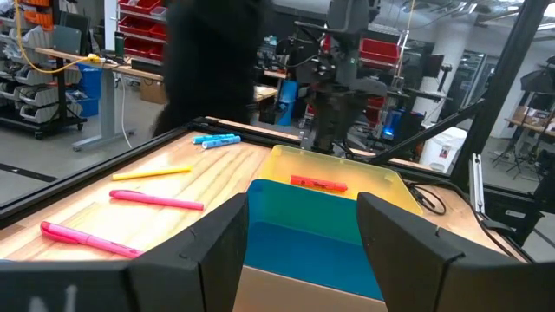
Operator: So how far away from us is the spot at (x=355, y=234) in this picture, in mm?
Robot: Depth: 417 mm.
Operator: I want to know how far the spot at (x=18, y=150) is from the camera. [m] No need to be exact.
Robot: I'd estimate 2.21 m.
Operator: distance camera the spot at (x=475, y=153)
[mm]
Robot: The spot at (x=475, y=153) sits about 697 mm away.
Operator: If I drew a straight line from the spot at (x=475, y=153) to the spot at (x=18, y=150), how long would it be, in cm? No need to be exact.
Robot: roughly 299 cm
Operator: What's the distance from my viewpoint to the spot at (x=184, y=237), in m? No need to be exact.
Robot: 0.07 m.
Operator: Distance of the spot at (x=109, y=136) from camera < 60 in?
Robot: No
